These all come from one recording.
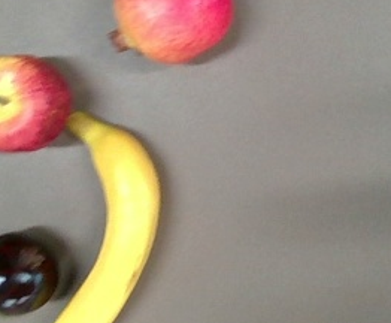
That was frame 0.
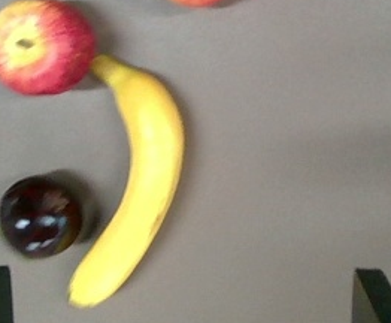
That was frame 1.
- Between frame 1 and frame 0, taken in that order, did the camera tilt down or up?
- up
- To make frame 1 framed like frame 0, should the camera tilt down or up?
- up
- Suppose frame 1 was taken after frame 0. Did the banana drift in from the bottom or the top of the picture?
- the bottom
